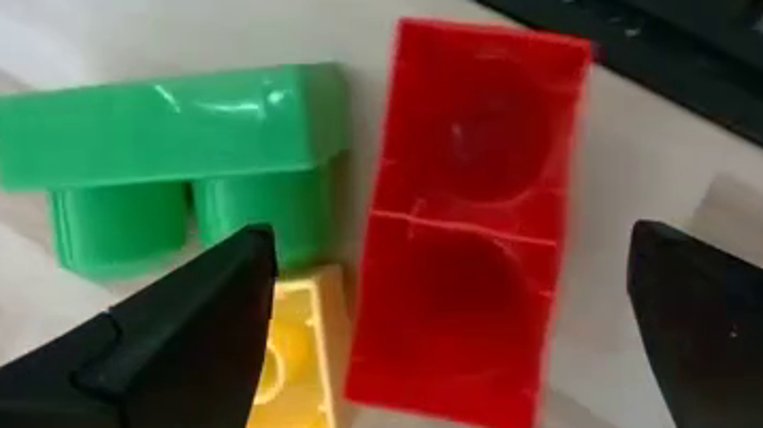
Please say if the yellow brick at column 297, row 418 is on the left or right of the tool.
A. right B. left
B.
